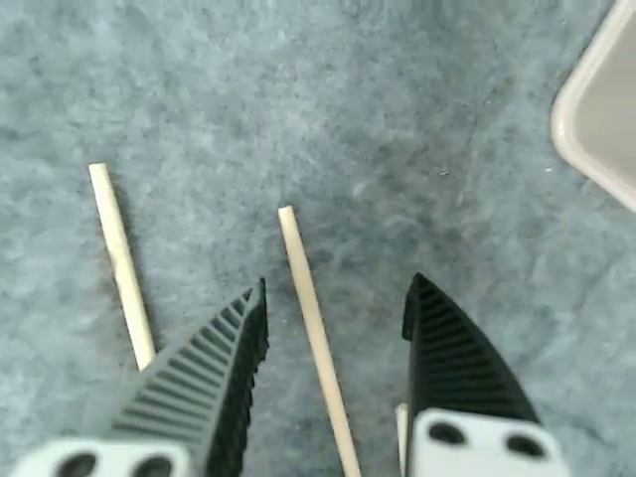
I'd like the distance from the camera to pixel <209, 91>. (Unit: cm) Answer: The distance from the camera to pixel <209, 91> is 13.0 cm.
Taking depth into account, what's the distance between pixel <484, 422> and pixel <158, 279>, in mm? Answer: In the real scene, pixel <484, 422> and pixel <158, 279> are separated by 100 mm, point to point.
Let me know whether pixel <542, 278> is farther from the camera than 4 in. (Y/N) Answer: Y.
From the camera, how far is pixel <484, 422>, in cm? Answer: In camera coordinates, pixel <484, 422> has a depth of 7.6 cm.
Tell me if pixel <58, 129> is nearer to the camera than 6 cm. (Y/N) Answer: N.
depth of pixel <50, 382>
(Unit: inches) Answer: In camera coordinates, pixel <50, 382> has a depth of 5.4 in.
